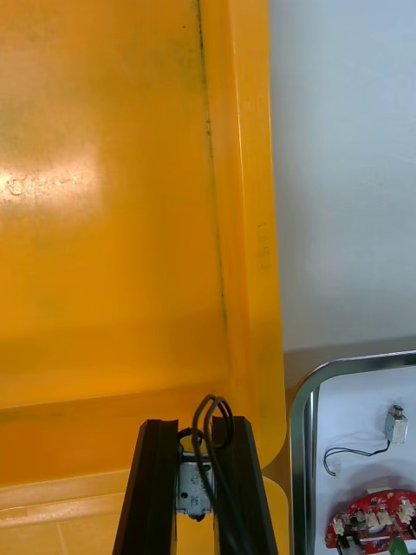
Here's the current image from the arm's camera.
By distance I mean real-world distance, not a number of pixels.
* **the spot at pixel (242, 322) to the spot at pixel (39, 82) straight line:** 18.1 cm.
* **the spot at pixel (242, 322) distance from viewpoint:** 18.9 cm.
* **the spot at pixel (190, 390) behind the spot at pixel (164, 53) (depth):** 5.1 cm.
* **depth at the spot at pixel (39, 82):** 19.7 cm.
